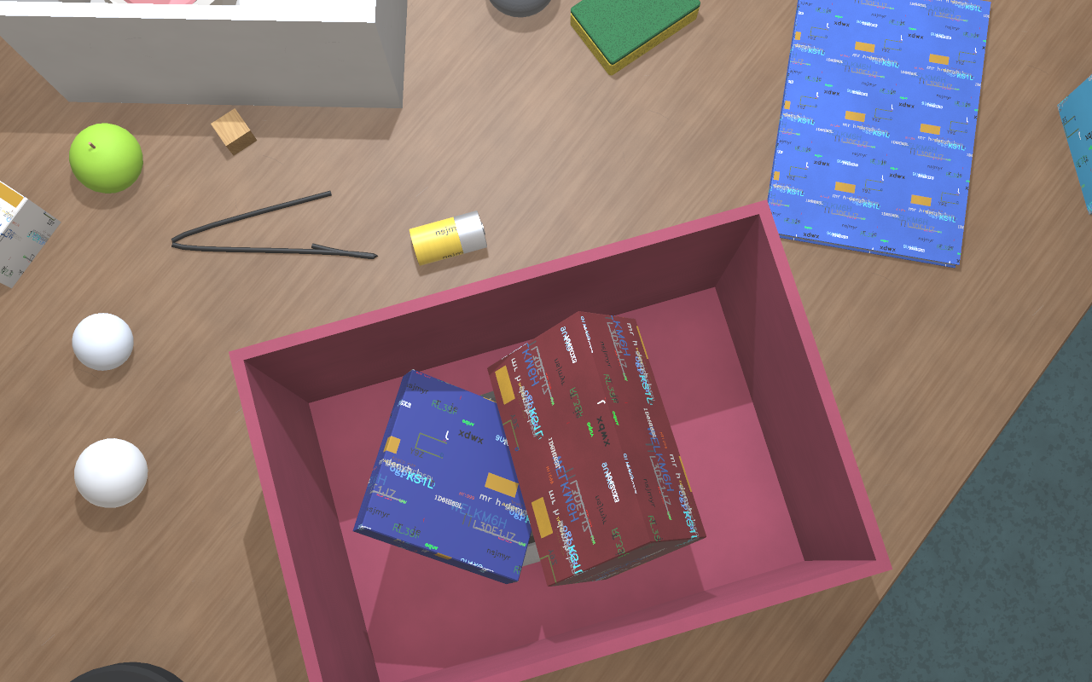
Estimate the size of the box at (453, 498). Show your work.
True size ≈ 12.6 cm
Opposite edges: (434, 558), (486, 398)
Size in the image = sqrt((486 - 434)^2 + (558 - 398)^2) = 168 px
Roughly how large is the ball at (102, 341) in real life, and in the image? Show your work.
True size ≈ 4.7 cm
Opposite edges: (82, 362), (123, 321)
Size in the image = sqrt((123 - 82)^2 + (362 - 321)^2) = 58 px
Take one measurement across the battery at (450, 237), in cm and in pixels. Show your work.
True size ≈ 6.1 cm
Opposite edges: (414, 247), (483, 228)
Size in the image = sqrt((483 - 414)^2 + (247 - 228)^2) = 72 px
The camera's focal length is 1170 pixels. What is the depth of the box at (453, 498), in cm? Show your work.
Depth = focal length * true size / size in the image = 1170 * 12.6 / 168 = 87.8 cm
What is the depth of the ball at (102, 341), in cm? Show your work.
Depth = focal length * true size / size in the image = 1170 * 4.7 / 58 = 94.8 cm
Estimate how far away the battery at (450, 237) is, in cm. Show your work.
Depth = focal length * true size / size in the image = 1170 * 6.1 / 72 = 99.1 cm
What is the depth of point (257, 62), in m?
0.959
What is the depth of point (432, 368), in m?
1.002
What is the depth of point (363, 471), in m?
0.986
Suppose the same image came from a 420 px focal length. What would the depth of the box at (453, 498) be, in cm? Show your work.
Depth = focal length * true size / size in the image = 420 * 12.6 / 168 = 31.5 cm
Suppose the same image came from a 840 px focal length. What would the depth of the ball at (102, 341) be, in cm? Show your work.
Depth = focal length * true size / size in the image = 840 * 4.7 / 58 = 68.1 cm
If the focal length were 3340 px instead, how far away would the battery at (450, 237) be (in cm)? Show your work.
Depth = focal length * true size / size in the image = 3340 * 6.1 / 72 = 283.0 cm
